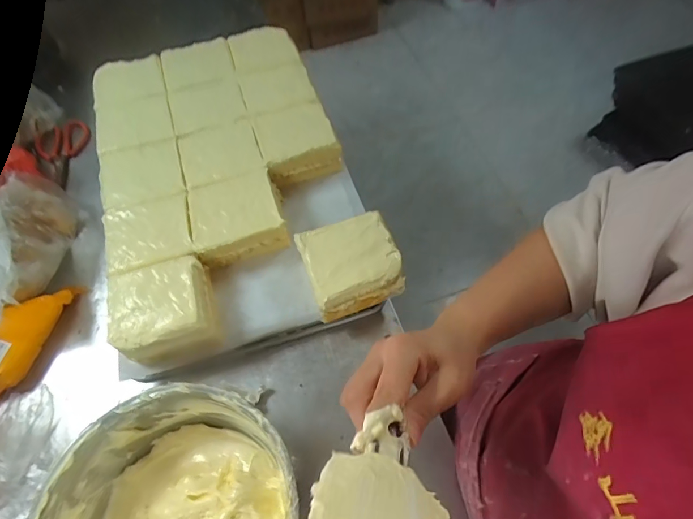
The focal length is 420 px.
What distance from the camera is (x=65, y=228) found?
684 millimetres

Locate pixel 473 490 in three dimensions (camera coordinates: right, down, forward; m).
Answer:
(0.130, 0.238, 0.434)

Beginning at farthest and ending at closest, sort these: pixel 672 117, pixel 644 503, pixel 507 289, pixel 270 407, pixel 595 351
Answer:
pixel 672 117
pixel 270 407
pixel 507 289
pixel 595 351
pixel 644 503

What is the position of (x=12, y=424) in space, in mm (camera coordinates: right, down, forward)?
(-443, 219, 561)

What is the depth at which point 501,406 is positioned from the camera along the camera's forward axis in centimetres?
43.1

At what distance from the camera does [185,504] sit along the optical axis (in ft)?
1.59

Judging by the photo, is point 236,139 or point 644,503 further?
point 236,139

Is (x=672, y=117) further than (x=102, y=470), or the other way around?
(x=672, y=117)

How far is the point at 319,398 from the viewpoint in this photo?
1.862ft

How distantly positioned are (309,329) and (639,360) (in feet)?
1.39

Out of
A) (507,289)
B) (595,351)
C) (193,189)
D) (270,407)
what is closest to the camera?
(595,351)

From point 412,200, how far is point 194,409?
125.8 cm

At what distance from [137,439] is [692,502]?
0.53 meters

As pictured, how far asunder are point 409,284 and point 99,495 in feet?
4.10

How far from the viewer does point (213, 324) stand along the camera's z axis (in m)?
0.55

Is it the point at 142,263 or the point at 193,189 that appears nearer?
the point at 142,263

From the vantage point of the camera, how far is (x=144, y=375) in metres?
0.57

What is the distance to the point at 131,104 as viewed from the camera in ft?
2.33

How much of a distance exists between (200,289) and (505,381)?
15.71 inches

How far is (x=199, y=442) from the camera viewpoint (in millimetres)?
528

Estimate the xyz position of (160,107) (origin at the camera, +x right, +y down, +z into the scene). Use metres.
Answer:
(-0.313, -0.255, 0.710)

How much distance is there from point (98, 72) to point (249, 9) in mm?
514

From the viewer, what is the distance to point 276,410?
57.3 cm
